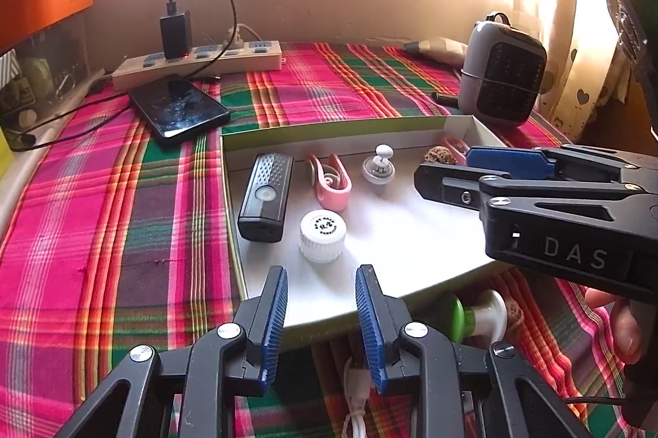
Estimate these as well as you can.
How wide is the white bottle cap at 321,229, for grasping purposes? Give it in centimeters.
2.5 centimeters
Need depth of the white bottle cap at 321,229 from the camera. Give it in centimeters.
17.0 centimeters
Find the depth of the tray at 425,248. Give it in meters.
0.189 meters
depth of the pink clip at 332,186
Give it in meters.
0.208 meters
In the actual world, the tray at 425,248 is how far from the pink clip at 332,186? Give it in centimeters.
7.8 centimeters
